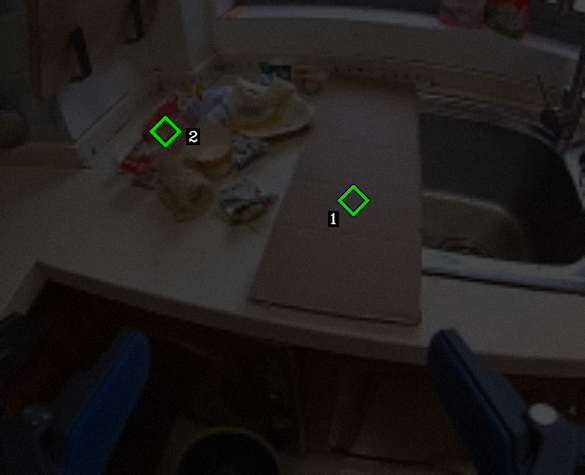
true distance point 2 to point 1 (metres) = 0.261
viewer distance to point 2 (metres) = 0.486
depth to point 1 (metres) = 0.453
